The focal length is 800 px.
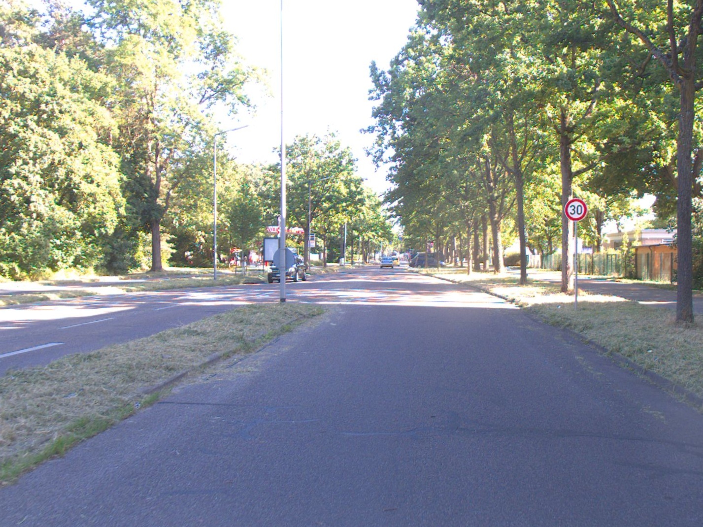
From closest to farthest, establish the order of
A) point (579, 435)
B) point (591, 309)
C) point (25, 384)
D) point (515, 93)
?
point (579, 435) → point (25, 384) → point (591, 309) → point (515, 93)

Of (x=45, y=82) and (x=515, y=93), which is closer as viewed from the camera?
(x=515, y=93)

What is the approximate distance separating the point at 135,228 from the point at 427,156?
20891mm

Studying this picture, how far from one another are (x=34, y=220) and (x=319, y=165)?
39250 mm

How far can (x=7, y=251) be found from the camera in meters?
40.5

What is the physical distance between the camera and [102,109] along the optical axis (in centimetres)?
4959

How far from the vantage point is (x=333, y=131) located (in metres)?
79.0

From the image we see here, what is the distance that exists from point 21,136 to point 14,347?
97.6ft

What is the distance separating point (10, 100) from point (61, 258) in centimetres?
940

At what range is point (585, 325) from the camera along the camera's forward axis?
53.6ft

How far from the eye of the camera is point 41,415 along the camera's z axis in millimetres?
7108

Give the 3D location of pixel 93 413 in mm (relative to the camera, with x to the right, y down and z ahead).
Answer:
(-2346, 1299, 7260)

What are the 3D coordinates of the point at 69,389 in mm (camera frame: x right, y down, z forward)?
(-2895, 1230, 8187)

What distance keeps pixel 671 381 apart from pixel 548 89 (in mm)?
15939

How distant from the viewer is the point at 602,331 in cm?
1480

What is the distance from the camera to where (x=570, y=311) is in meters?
19.9

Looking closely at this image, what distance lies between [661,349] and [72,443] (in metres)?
8.36

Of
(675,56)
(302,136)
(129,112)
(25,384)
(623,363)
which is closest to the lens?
(25,384)

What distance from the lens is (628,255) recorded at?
48.2m

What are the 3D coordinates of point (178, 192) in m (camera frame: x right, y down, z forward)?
(-13.34, -5.26, 61.40)

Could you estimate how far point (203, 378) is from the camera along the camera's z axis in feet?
32.5

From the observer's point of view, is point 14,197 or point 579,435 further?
point 14,197

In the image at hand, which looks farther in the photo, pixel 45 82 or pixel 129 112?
pixel 129 112
